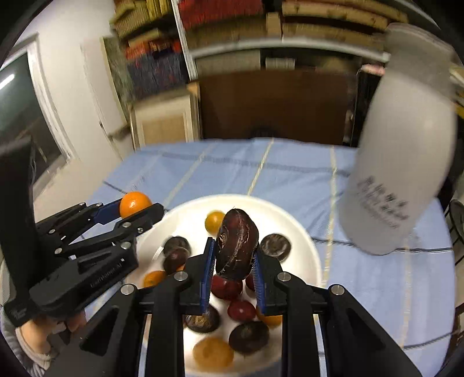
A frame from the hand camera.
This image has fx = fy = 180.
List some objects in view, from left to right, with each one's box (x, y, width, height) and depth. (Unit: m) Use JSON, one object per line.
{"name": "white plate", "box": [126, 195, 196, 182], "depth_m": 0.284}
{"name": "brown wooden board", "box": [199, 70, 149, 75], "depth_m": 0.784}
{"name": "red grape", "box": [211, 275, 32, 26], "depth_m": 0.180}
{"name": "red grape", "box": [227, 300, 29, 22], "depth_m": 0.165}
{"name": "red grape", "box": [245, 274, 10, 18], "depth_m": 0.186}

